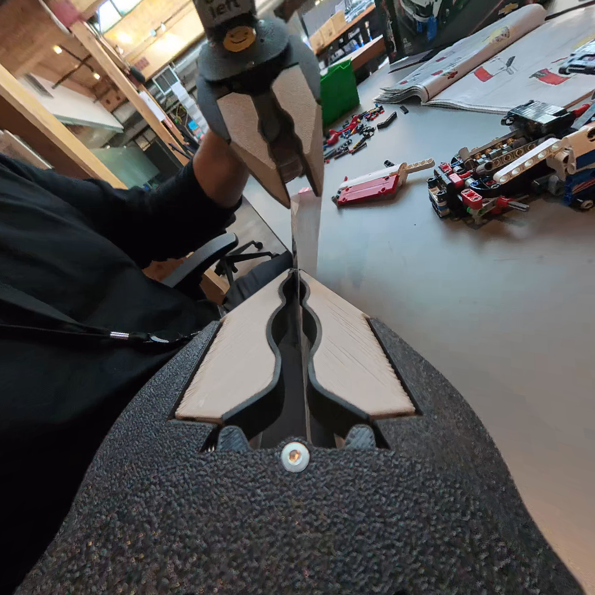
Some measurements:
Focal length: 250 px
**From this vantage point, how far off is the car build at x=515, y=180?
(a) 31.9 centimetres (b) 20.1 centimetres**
(b)

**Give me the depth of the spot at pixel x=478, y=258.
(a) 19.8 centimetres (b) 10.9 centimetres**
(a)

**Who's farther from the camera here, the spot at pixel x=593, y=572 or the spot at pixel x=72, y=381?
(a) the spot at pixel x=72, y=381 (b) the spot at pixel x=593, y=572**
(a)

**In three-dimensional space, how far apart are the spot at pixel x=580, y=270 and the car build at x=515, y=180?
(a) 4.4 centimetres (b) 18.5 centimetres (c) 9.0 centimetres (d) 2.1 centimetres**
(c)

